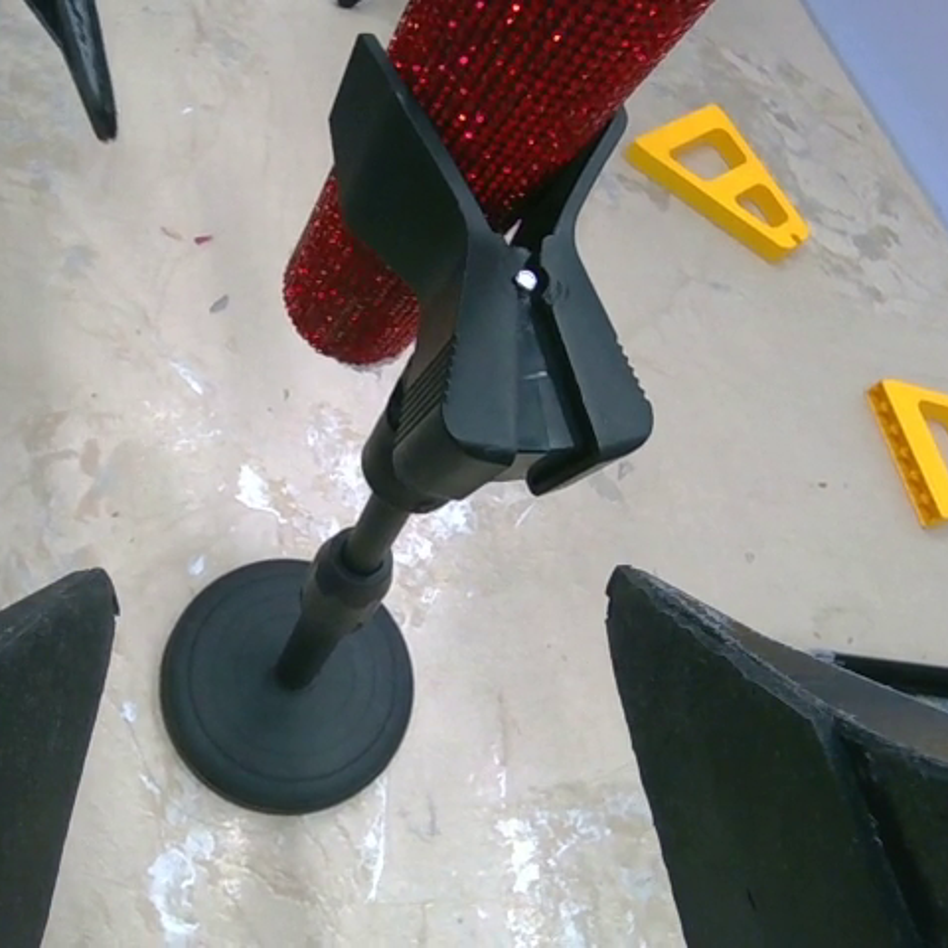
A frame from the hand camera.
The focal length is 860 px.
- How far is the round-base stand at 289,749 displaced sideways from the gripper fingers? Roughly is fine.
- 0.03 meters to the left
- how far ahead of the gripper tips is the round-base stand at 289,749 along its axis
Roughly is fine.
- Roughly 0.08 meters
- Operator check: the glittery red microphone at 520,70 left or right of TCP?
- Right
